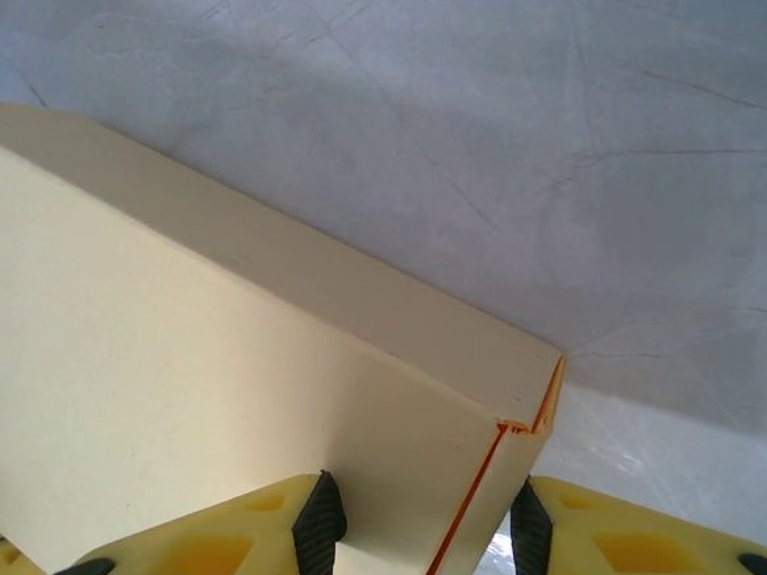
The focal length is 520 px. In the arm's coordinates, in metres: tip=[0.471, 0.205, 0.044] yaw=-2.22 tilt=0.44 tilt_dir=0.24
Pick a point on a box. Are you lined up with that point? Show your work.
Box: at (197, 386)
Where the gripper would land: (423, 503)
Error right in the image: about -0.042 m
Error up in the image: about 0.020 m
Image right, in the arm's axes = (cos(yaw), sin(yaw)) = (cos(-2.22), sin(-2.22)) = (-0.605, -0.797)
Image up, in the arm's axes = (-sin(yaw), cos(yaw)) = (0.797, -0.605)
Move = error right * image right + error up * image up = -0.042 * (-0.605, -0.797) + 0.020 * (0.797, -0.605) = (0.041, 0.021) m
Target = tip + move = (0.471, 0.205) + (0.041, 0.021) = (0.512, 0.226) m
Length of the move = sqrt(0.041^2 + 0.021^2) = 0.046 m
Lined up (within 0.02 m)? 0.046 >= 0.02, so no
